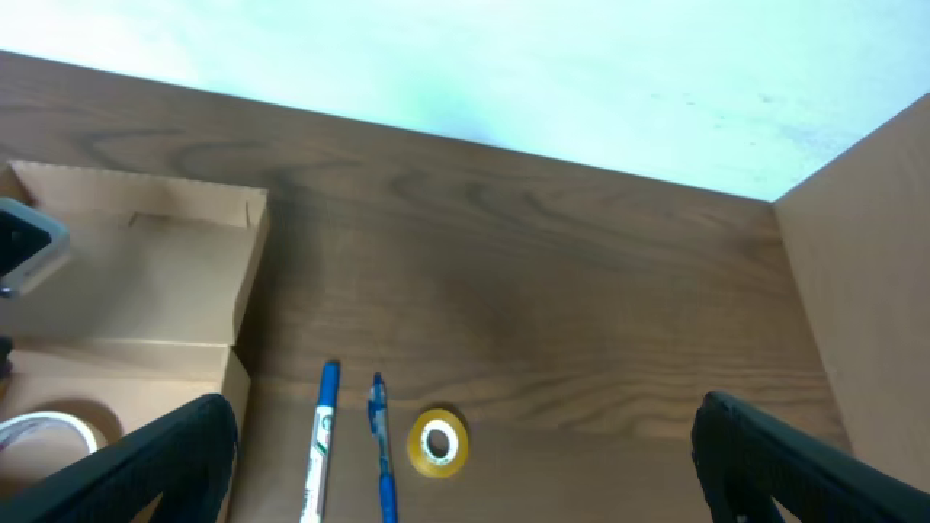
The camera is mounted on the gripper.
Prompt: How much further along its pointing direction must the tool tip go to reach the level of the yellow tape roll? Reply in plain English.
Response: Roughly 9.1 in ahead of the tips.

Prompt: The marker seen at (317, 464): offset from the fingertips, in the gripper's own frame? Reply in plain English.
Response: Measured from the fingertips in the gripper frame, the marker seen at (317, 464) lies 4.8 in left, 9.9 in down and 8.5 in forward.

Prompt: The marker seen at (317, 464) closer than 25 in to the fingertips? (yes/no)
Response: yes

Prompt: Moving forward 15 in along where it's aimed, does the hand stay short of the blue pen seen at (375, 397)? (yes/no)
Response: no

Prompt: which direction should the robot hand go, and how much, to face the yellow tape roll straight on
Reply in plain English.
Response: Move 0.8 in left and 10.5 in down to align with the yellow tape roll.

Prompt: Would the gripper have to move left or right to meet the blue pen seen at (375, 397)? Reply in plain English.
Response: Left, no doubt.

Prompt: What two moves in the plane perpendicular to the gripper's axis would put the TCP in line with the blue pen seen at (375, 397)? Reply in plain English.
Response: Aligning the claw with the blue pen seen at (375, 397) in the tool frame takes 3.2 in left and 9.1 in down.

